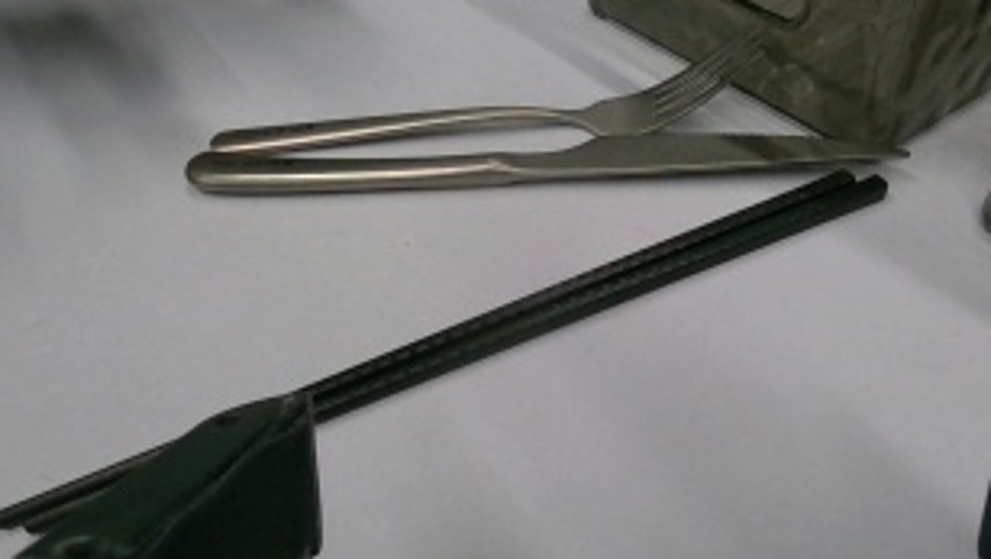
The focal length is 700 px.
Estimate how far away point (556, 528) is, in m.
0.15
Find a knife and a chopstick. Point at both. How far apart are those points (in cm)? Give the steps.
Knife: pixel (666, 153), depth ≈ 21.8 cm
Chopstick: pixel (837, 195), depth ≈ 20.4 cm
Offset in the image plane ≈ 5.1 cm
Depth offset = 21.8 − 20.4 = 1.4 cm
Straight-line distance = √(offset in the image plane² + depth offset²) = √(5.1² + 1.4²) = 5.3 cm
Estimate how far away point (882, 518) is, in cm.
14.5
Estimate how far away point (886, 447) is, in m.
0.15
